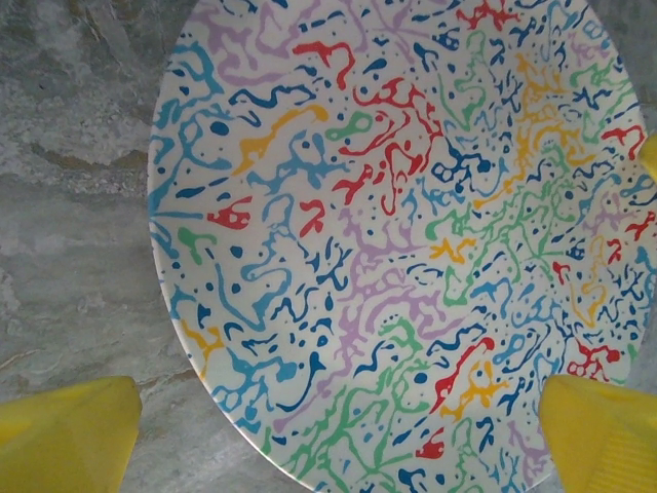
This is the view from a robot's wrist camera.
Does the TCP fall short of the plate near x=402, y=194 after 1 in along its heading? Yes.
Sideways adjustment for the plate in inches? Right 1.0 in.
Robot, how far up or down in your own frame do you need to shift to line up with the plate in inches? Up 0.8 in.
